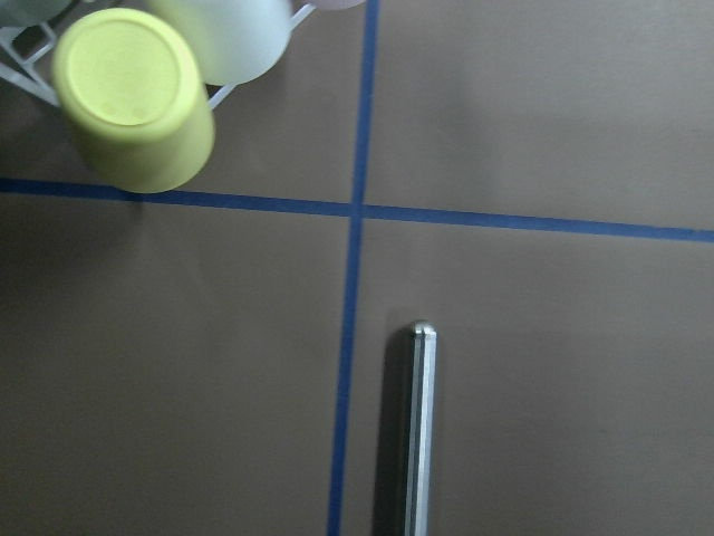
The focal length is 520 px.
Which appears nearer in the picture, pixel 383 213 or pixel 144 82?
pixel 144 82

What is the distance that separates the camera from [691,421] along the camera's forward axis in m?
0.41

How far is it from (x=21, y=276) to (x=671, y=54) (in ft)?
1.68

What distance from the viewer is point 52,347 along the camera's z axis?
369 mm

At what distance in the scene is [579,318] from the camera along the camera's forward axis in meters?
0.40

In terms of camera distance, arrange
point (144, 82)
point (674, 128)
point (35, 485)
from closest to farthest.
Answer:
point (144, 82) → point (35, 485) → point (674, 128)

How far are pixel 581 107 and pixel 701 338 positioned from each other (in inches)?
8.14

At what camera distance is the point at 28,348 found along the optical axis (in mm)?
367

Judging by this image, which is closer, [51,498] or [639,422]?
[51,498]

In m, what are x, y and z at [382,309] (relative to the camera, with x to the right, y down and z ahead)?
(0.019, 0.030, 0.390)

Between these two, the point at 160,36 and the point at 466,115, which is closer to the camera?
the point at 160,36

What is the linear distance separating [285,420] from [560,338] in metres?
0.22

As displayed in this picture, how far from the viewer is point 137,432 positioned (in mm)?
376

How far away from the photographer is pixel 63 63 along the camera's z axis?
21.3cm

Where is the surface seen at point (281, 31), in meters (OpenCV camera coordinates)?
(-0.041, -0.131, 0.284)

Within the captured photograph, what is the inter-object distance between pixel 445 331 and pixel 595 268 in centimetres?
12.7

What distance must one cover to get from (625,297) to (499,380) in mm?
119

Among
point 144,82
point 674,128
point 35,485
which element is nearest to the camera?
point 144,82

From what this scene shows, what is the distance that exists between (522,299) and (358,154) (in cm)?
16.7

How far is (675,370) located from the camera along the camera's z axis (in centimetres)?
41.0

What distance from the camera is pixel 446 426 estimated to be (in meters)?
0.40

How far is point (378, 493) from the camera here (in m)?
0.39

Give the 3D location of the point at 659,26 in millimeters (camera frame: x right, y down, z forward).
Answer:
(234, -189, 398)
